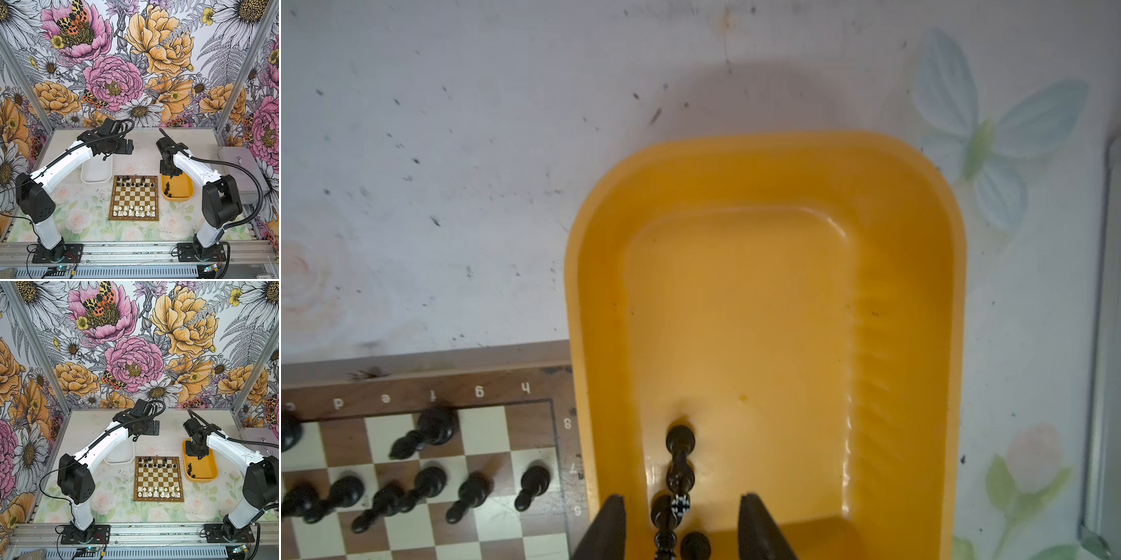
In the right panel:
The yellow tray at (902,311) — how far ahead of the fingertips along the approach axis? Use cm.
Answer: 9.2
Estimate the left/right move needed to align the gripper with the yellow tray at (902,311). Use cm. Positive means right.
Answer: +11.2
